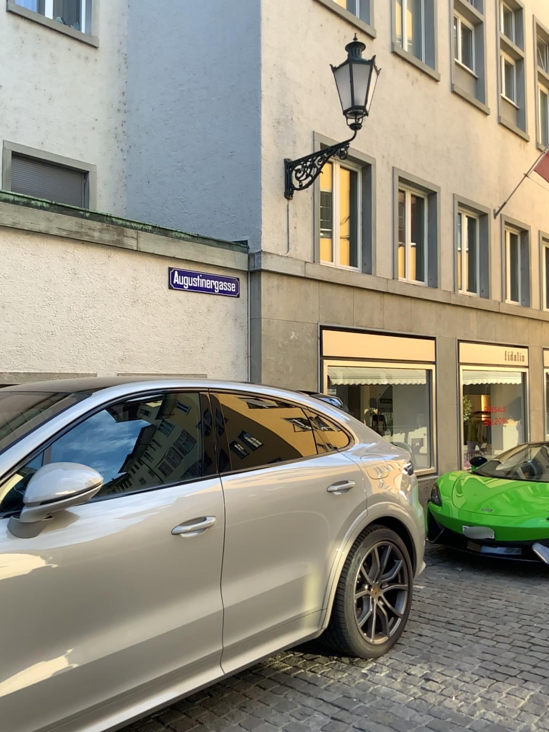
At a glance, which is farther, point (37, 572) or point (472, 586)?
point (472, 586)

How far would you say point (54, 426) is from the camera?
2387mm

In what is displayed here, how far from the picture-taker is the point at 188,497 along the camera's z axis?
2639 mm

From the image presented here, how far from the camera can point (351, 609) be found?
339 cm

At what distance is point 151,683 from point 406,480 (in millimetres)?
2099

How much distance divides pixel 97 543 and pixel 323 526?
1360 millimetres

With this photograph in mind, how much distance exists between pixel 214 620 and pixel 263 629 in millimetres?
374

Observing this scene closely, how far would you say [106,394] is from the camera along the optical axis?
2.67 m

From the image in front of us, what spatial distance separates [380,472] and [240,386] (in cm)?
109

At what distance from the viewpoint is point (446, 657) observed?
3.43m

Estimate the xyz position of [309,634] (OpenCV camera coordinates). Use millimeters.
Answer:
(189, 1473, 3234)

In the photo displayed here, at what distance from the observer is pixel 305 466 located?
327 centimetres

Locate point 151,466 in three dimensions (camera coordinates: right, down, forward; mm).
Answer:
(-612, 543, 3053)

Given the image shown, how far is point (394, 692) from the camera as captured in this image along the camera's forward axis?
3.03 metres

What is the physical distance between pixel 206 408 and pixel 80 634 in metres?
1.15

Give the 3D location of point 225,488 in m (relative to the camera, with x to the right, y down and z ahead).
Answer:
(-0.22, 0.60, 2.79)

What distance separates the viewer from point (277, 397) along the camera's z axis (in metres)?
3.41

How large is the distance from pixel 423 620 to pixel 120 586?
2.44 meters

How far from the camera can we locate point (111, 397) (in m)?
2.67
